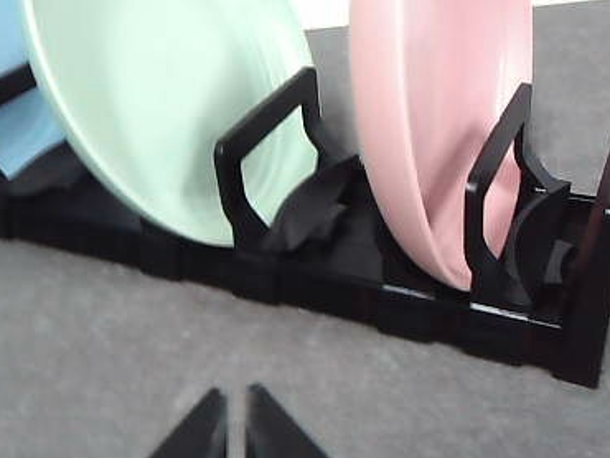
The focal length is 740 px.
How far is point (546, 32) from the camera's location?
0.648m

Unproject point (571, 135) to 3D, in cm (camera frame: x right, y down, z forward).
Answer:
(16.5, -5.8, 48.5)

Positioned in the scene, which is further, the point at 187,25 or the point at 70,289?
the point at 187,25

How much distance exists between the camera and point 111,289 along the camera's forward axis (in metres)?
0.369

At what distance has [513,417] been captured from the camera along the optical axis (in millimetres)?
288

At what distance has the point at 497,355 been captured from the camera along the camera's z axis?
0.312 m

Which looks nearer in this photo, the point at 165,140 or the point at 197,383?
the point at 197,383

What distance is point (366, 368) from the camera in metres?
0.314

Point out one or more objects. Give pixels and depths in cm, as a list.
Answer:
- pink plate (434, 37): 35.6 cm
- green plate (155, 37): 37.9 cm

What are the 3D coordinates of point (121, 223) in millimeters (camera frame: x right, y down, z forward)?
(-103, -3, 411)

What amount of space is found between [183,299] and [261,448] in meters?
0.276

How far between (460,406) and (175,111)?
0.665 ft

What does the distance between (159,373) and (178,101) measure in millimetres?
148

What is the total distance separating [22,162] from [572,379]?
0.327 meters

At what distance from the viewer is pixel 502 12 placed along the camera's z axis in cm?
39.5

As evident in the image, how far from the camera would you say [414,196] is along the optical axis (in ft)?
0.827

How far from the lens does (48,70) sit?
294mm

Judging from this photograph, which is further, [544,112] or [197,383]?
[544,112]
